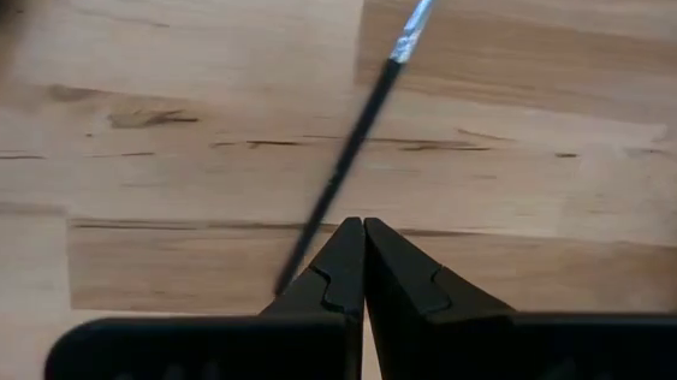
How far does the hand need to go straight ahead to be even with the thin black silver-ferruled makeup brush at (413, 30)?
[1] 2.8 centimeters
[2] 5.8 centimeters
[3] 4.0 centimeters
2

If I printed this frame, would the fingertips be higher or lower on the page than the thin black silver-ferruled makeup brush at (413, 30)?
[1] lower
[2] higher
1

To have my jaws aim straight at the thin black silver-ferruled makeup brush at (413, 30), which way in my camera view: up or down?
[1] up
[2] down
1

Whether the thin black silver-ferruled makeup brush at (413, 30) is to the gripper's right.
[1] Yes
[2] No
1

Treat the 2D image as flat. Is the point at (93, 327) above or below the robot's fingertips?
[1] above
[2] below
2

